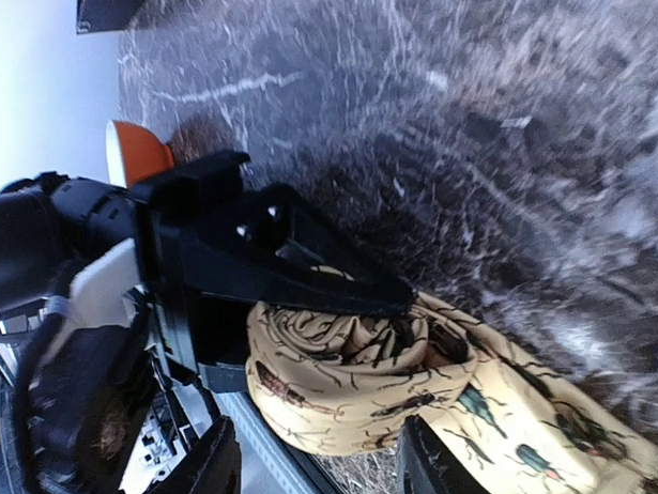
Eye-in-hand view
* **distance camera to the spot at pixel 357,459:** 19.8 cm.
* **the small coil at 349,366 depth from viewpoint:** 10.6 cm.
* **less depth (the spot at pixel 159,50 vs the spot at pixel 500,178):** The spot at pixel 500,178.
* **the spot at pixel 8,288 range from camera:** 11.5 cm.
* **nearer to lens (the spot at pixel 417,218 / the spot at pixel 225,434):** The spot at pixel 225,434.
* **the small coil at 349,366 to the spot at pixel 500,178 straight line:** 7.1 cm.
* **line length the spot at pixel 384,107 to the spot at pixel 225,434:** 11.5 cm.
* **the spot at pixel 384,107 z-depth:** 12.4 cm.
